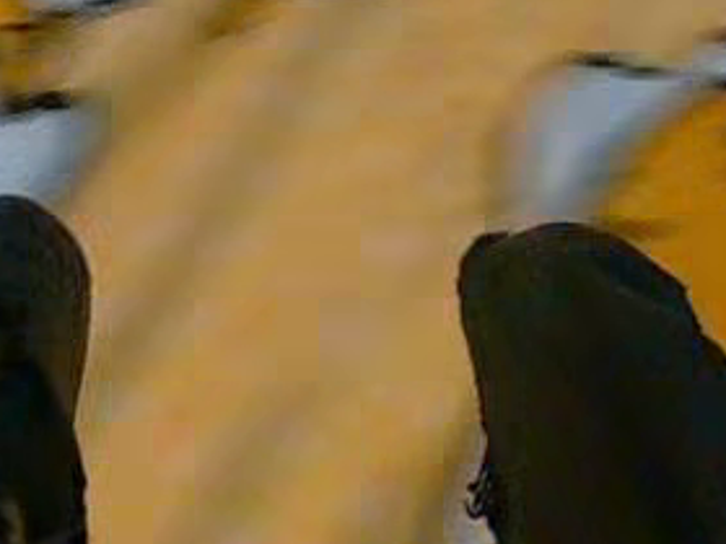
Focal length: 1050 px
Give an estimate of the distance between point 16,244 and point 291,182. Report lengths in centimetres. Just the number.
19.9
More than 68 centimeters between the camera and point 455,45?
No.
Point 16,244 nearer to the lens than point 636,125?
Yes.
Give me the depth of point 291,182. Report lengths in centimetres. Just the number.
28.4
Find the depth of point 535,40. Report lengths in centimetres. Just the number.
33.8
